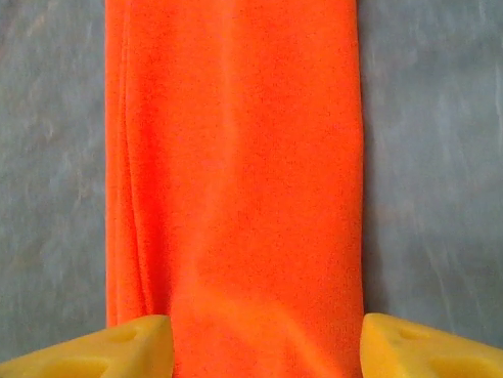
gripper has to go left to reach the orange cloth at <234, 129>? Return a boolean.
True
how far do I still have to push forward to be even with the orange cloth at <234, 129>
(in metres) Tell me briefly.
Something like 0.102 m.
